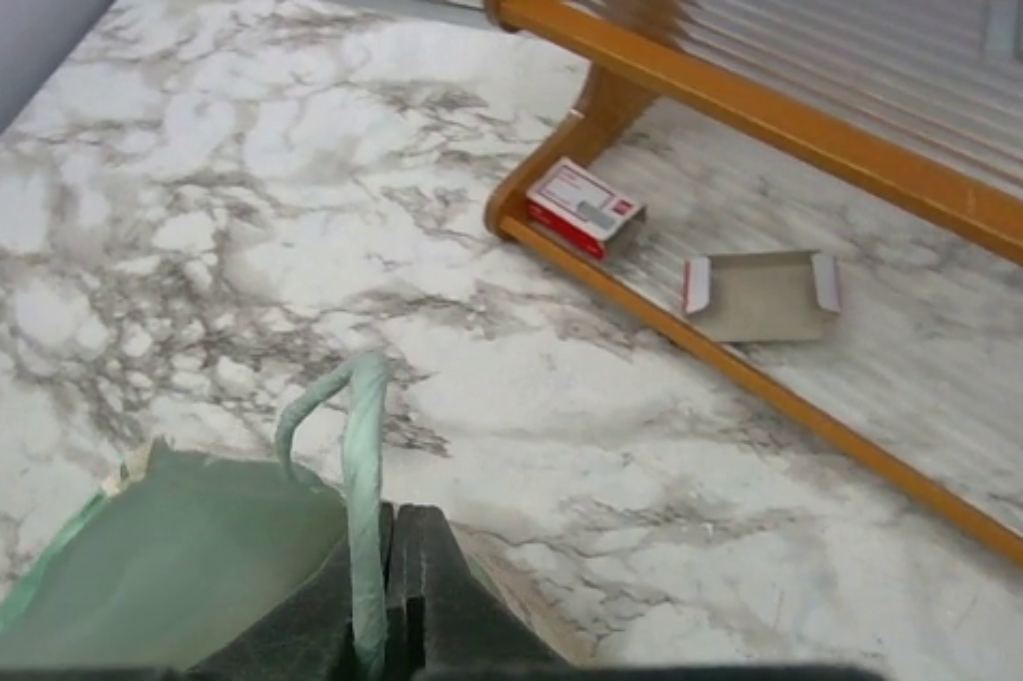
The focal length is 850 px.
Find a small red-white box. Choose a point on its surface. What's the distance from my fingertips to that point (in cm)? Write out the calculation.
Where the fingertips would meet: pixel (399, 516), depth ≈ 14.9 cm
Small red-white box: pixel (589, 213), depth ≈ 51.4 cm
Ahead = object depth - fingertip depth = 51.4 - 14.9 = 36.5 cm
Right of the fingertips ≈ 9.9 cm
Down from the fingertips ≈ -13.9 cm
Distance = sqrt(ahead^2 + right^2 + down^2) = sqrt(36.5^2 + 9.9^2 + (-13.9)^2) = 40.3 cm
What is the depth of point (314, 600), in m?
0.097
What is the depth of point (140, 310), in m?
0.618
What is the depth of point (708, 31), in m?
0.392
